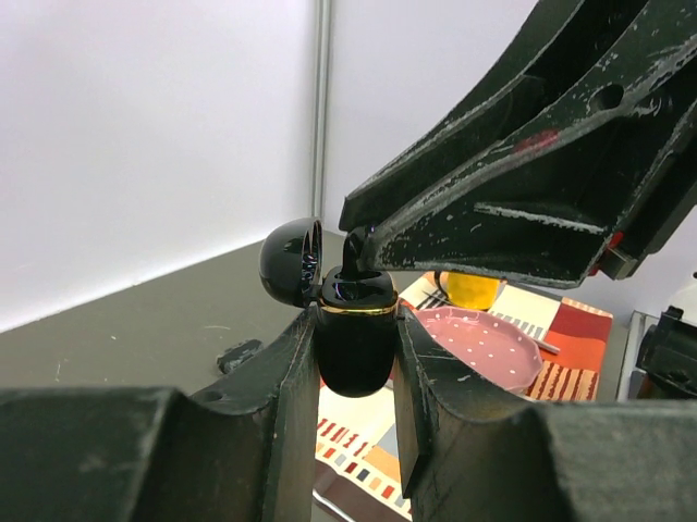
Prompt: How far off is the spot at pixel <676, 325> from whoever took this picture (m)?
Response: 0.426 metres

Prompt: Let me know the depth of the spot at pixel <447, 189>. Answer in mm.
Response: 125 millimetres

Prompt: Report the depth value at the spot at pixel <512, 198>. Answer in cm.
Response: 13.7 centimetres

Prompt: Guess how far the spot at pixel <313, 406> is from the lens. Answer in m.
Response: 0.108 metres

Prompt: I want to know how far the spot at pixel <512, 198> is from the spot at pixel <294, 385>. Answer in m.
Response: 0.094 metres

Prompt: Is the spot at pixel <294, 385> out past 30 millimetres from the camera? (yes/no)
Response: yes

